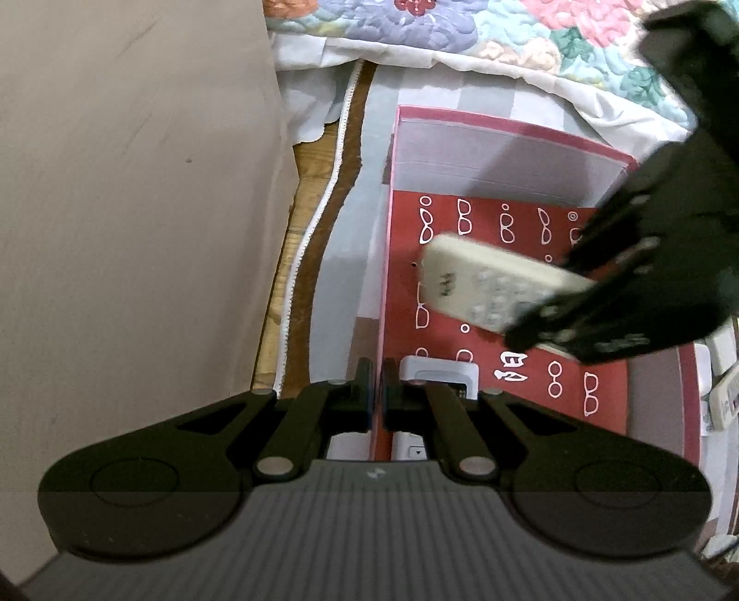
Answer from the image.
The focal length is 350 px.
Judging from the image, how far is the spot at (610, 418) from the floral quilt at pixel (462, 33)? 35.1 cm
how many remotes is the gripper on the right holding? Just one
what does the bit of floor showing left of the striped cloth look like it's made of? It looks like wood.
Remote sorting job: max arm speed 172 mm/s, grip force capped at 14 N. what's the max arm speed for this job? 172 mm/s
The floral quilt at pixel (462, 33) nearer to the lens than the spot at (473, 85)? (Y/N) Y
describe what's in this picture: A black gripper holds a pale remote over an open box with a red glasses-print bottom and another white device inside, with a floral quilt behind and the camera's own gripper in the foreground.
